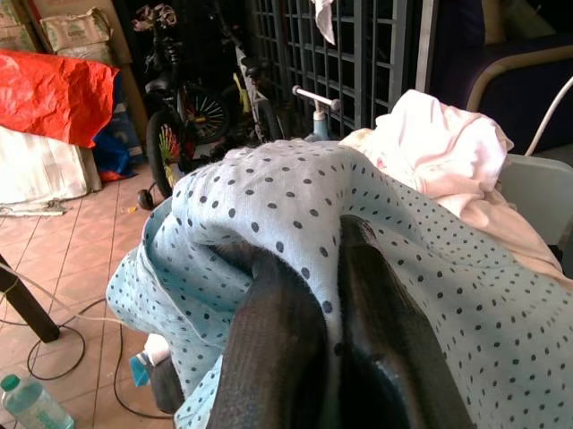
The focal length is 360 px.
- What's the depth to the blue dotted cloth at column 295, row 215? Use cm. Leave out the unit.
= 6.6
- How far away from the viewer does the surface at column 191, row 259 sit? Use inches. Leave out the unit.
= 3.8
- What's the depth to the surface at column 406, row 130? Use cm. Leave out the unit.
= 42.6
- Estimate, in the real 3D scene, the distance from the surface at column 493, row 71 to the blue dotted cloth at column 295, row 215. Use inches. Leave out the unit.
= 57.2
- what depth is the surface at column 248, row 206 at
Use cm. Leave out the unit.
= 6.9
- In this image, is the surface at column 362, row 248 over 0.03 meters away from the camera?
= Yes
